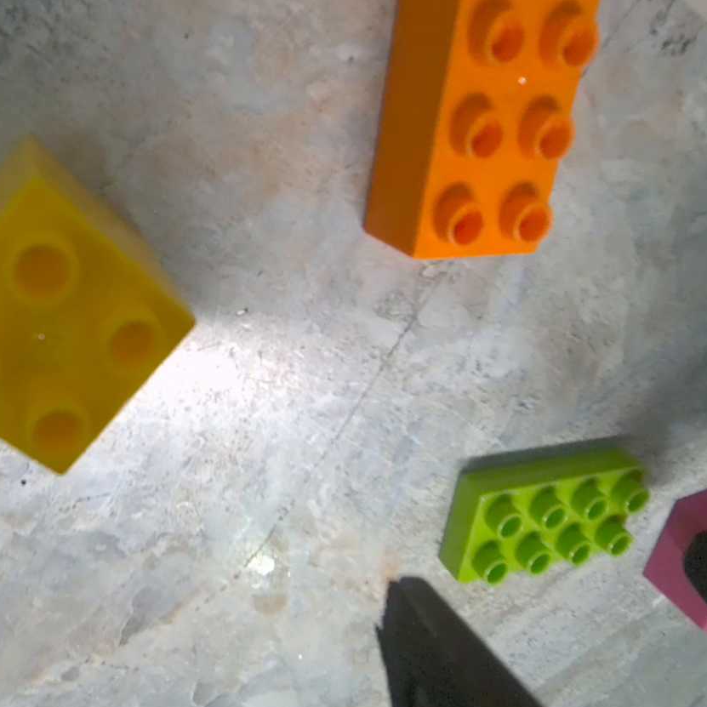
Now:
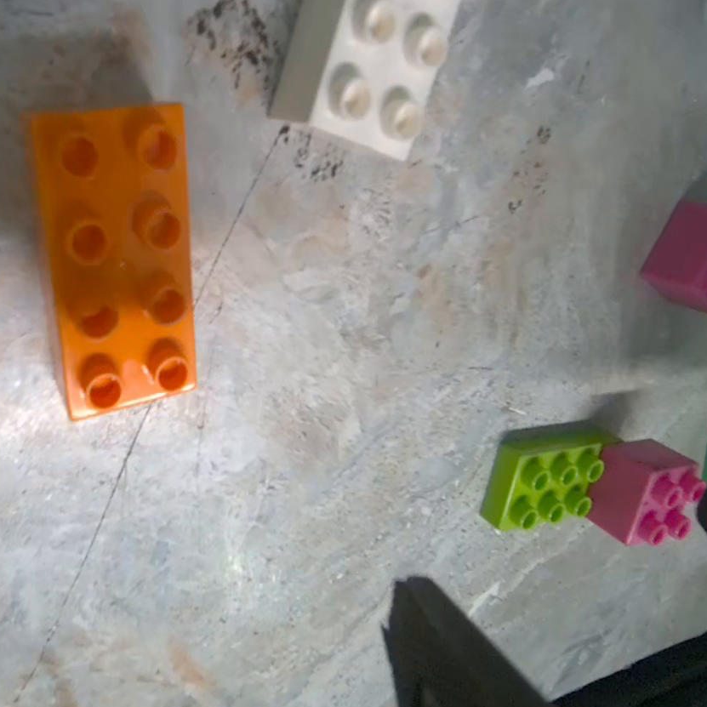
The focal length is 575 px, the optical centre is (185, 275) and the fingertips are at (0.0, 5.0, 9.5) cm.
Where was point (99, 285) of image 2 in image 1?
[494, 98]
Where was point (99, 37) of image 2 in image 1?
out of view
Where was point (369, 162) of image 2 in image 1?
out of view
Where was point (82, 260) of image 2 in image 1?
[494, 61]
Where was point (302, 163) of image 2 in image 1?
[657, 30]
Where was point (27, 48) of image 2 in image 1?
out of view
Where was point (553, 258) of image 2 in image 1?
out of view
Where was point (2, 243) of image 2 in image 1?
[356, 54]
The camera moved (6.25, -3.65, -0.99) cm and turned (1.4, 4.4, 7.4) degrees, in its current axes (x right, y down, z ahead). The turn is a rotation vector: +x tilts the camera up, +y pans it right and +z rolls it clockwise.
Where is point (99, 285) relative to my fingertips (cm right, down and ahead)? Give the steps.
Match in image 1: (494, 98)
Lens distortion: small
With the camera's turn undone = (494, 98) rotated by (-1.4, -4.4, -7.4) degrees = (414, 85)
Parallax in x = 414 - 99 = 315 px
Pixels from centre = 414 - 185 = 229 px
Depth = (focal length × move right - pixels from centre × move ahead) / parallax = (575 × 6.25 - 229 × (-0.99)) / 315 = (3593.75 - (-226.71)) / 315 = 3820.46 / 315 = 12.1 cm
Right of the camera = (x - centre x) × depth / focal length = (99 - 185) × 12.1 / 575 = -1.8 cm
Down from the camera = (y - centre y) × depth / focal length = (285 - 275) × 12.1 / 575 = 0.2 cm
From the fingertips = (right, down, depth) - fingertips = (-1.8, 0.2, 12.1) - (0.0, 5.0, 9.5) = (-1.8, -4.8, 2.6) cm
Between the fingers? no
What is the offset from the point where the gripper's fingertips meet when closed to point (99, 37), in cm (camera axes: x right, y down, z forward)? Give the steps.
Match in image 1: out of view, so can't triangulate
Depth ≈ 12.8 cm
Right of the camera ≈ -1.9 cm
Down from the camera ≈ -5.0 cm
From the fingertips = (right, down, depth) - fingertips = (-1.9, -5.0, 12.8) - (0.0, 5.0, 9.5) = (-1.9, -10.0, 3.3) cm
Between the fingers? no
